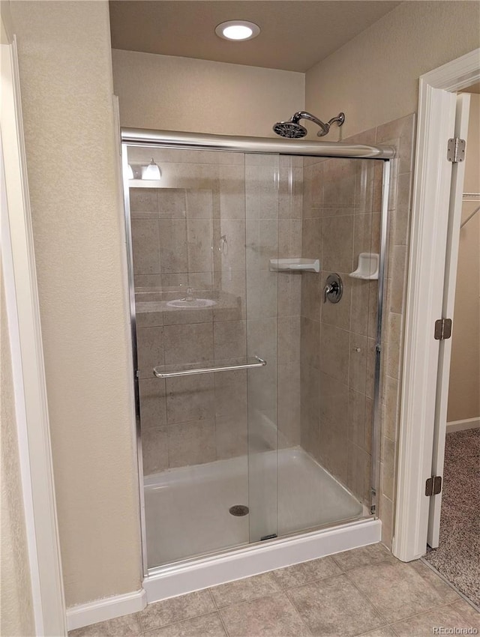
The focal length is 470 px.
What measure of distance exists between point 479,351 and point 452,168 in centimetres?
206

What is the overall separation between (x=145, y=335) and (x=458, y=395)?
8.22ft

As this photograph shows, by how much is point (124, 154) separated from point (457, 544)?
2.26m

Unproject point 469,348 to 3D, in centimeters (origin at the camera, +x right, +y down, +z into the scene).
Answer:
(169, 22, 348)

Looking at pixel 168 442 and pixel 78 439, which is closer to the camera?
pixel 78 439

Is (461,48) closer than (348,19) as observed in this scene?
Yes

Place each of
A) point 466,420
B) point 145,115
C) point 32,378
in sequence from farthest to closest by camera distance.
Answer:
point 466,420
point 145,115
point 32,378

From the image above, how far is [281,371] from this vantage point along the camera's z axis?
2.28 m

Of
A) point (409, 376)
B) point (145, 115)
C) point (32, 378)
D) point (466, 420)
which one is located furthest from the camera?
point (466, 420)

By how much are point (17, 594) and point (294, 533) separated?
1407 millimetres

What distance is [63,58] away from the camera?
147cm

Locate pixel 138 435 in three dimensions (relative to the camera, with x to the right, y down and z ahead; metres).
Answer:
(-0.40, 0.45, 1.84)

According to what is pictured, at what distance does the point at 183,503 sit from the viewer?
2443mm

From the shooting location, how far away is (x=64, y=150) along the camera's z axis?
4.97ft

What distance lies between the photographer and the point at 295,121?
2266 mm

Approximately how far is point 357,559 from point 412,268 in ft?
4.37

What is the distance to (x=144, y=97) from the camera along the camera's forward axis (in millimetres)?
2488

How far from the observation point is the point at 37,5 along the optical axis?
1417 mm

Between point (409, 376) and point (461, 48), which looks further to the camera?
point (409, 376)

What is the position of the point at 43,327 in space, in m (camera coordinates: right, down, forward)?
(-0.66, 0.03, 1.59)

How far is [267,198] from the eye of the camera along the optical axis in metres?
2.04

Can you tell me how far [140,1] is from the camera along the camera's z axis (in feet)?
6.24

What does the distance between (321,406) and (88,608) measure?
1.32 metres
